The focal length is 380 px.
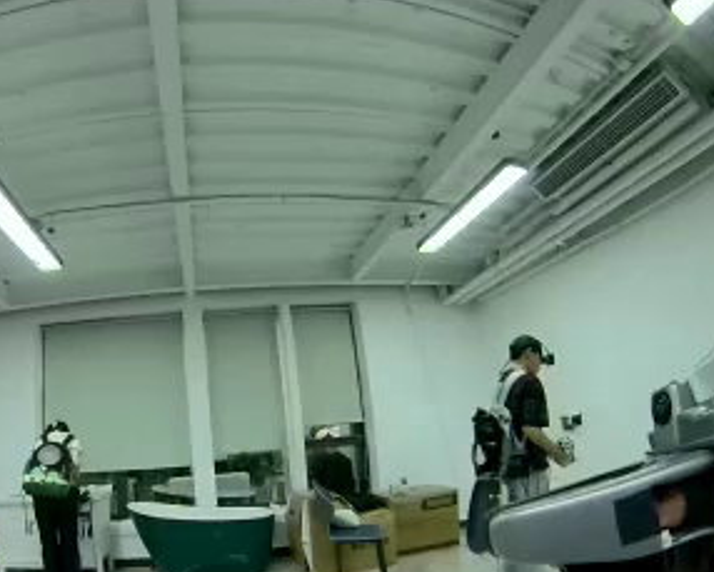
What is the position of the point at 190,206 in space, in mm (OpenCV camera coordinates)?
(-1019, -559, 2327)

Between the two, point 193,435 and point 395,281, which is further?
point 395,281

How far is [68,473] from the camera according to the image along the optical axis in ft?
5.291

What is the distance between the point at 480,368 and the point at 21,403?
4.826 m

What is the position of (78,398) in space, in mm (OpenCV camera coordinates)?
(-2517, 934, 2708)

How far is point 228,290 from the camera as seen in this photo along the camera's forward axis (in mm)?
3607

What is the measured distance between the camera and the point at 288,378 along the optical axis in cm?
352.2

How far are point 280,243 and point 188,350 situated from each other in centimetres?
129.9

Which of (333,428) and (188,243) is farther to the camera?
(333,428)

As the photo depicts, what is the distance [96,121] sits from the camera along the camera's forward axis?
1624mm

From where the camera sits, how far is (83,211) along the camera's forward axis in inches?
75.84

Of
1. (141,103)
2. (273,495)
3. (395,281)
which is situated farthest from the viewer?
(395,281)

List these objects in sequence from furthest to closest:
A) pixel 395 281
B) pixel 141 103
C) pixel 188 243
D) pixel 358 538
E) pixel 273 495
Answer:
pixel 395 281 → pixel 273 495 → pixel 188 243 → pixel 358 538 → pixel 141 103

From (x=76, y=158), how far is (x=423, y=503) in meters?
3.567

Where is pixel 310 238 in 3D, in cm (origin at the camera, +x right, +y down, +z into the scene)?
(-38.8, -41.7, 340.7)

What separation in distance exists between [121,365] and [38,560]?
6.348 ft

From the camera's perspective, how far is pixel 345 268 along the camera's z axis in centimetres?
393.2

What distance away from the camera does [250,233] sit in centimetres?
308.7

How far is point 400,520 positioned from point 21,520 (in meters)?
3.169

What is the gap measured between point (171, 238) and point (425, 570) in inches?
128.95

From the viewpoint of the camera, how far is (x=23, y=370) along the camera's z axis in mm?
2518

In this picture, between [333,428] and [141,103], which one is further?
[333,428]

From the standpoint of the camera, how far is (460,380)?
4.203 metres
